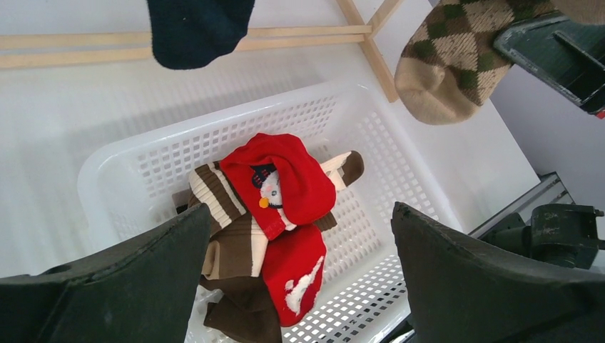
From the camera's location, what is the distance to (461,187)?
0.562 metres

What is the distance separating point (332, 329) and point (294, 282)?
6.3 cm

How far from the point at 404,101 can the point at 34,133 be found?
382 mm

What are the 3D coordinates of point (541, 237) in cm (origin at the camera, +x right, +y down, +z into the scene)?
(33.0, 9.0, 42.2)

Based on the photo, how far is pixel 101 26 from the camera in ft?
1.318

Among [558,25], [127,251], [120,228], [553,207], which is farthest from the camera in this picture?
[553,207]

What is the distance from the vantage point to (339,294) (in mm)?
378

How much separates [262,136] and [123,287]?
28.1 centimetres

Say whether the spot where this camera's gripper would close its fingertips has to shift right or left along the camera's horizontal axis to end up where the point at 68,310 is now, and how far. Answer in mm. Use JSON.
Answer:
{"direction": "left", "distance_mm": 45}

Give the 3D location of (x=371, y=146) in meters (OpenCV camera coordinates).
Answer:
(0.094, -0.036, 0.429)

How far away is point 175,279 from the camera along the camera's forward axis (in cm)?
10.7

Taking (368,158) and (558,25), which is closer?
(558,25)

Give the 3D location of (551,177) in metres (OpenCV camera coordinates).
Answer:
(0.561, 0.011, 0.687)

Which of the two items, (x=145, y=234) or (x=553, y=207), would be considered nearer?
(x=145, y=234)

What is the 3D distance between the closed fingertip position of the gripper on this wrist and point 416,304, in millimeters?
64

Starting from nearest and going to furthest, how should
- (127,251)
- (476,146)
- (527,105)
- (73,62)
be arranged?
1. (127,251)
2. (73,62)
3. (476,146)
4. (527,105)

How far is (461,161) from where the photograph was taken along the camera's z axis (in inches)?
23.11

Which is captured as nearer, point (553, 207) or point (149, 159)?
point (149, 159)

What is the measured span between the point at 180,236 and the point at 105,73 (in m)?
0.370

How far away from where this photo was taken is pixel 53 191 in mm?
318

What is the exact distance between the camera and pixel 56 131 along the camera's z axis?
33.8cm

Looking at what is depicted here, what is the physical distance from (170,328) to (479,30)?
23.3 centimetres

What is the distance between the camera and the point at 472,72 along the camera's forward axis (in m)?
0.206

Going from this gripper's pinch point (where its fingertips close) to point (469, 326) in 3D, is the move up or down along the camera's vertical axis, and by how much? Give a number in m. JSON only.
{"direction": "down", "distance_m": 0.023}

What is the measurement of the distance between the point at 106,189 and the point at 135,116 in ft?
0.506

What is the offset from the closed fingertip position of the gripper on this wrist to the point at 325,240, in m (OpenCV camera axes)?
(0.031, 0.074, 0.265)

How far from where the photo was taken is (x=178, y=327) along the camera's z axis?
110 millimetres
